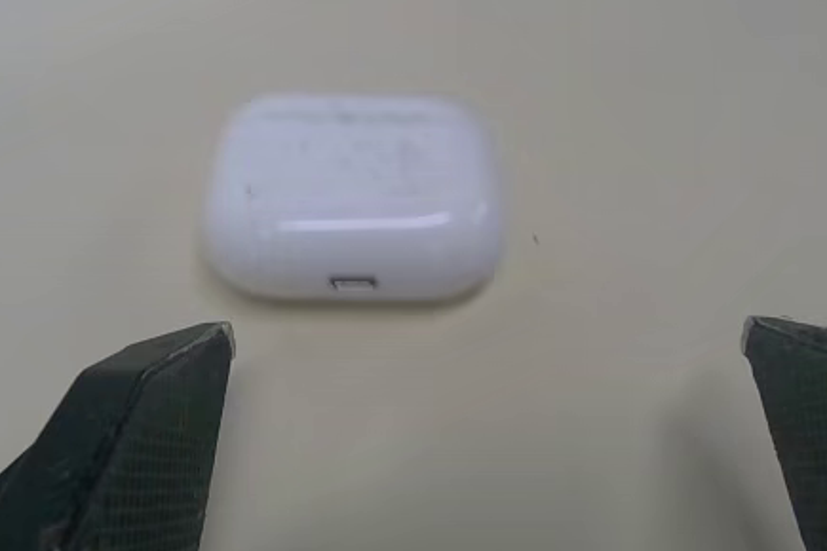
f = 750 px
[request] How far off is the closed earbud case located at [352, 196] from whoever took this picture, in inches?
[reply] About 4.9 inches
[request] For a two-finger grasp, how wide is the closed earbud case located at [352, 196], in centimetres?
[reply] About 5.1 centimetres
